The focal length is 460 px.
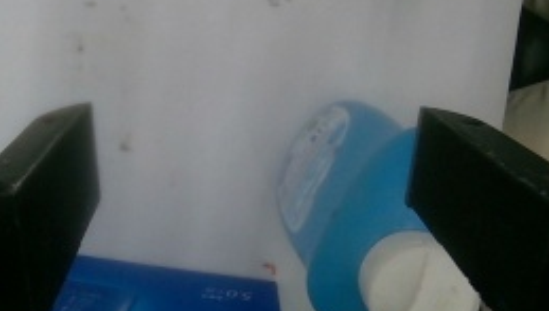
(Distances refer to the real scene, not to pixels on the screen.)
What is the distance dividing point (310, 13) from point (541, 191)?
0.26 metres

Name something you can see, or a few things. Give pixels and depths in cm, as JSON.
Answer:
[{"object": "white cap", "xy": [424, 299], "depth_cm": 14.0}]

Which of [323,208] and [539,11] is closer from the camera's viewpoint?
[323,208]

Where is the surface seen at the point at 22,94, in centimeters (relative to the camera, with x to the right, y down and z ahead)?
(-18.0, -4.3, 30.4)

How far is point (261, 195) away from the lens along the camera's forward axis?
331 millimetres

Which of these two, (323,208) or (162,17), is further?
(162,17)

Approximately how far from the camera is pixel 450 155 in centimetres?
9.6

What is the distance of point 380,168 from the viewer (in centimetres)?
17.4

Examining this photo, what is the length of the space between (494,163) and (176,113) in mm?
256

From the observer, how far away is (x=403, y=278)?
0.473ft

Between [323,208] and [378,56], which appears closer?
[323,208]

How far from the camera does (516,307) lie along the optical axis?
0.08m

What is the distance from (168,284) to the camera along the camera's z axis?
0.31 meters

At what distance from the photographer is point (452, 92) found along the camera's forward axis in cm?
32.8

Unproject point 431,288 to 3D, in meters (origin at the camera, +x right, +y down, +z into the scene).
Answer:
(0.043, 0.037, 0.140)

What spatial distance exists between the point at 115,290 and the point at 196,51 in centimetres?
16.6

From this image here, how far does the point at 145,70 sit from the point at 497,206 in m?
0.27

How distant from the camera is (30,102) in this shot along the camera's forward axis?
1.003 feet
